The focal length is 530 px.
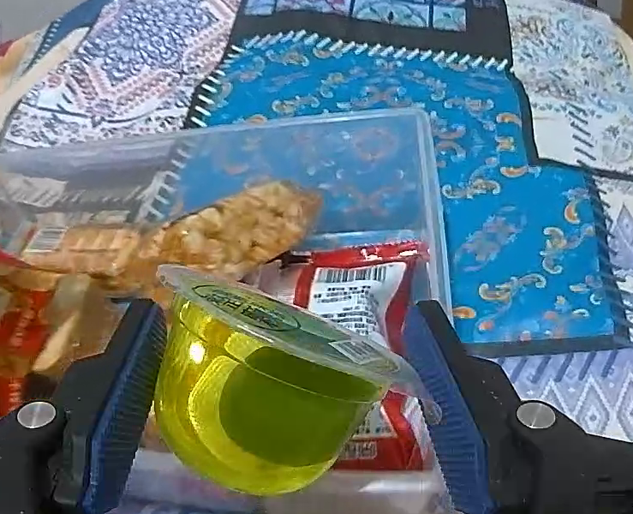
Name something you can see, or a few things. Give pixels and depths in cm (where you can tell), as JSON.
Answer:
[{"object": "green jelly cup", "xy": [271, 387], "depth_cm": 9.7}, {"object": "patchwork bed", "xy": [553, 234], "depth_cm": 24.9}, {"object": "clear plastic snack box", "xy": [416, 164]}]

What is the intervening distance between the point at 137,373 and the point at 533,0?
0.470 m

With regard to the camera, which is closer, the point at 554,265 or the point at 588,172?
the point at 554,265

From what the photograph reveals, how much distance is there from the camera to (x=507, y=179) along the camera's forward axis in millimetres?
277

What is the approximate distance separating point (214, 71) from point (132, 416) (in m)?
0.340

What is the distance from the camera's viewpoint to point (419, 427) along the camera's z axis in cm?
19.2

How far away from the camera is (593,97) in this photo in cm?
31.4

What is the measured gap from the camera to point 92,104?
1.287ft

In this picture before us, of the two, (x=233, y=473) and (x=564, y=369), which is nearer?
(x=233, y=473)

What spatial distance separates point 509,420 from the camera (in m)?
0.080

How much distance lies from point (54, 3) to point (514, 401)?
5.354 ft

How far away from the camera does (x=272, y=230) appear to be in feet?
0.734

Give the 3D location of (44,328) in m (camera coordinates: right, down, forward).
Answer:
(-0.117, 0.034, 0.209)

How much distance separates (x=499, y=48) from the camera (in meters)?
0.380

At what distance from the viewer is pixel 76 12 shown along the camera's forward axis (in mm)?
600

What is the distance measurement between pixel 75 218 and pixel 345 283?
0.653 feet

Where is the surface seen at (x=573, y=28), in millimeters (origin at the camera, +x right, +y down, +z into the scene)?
(228, -189, 391)

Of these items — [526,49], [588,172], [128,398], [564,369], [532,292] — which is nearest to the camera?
[128,398]
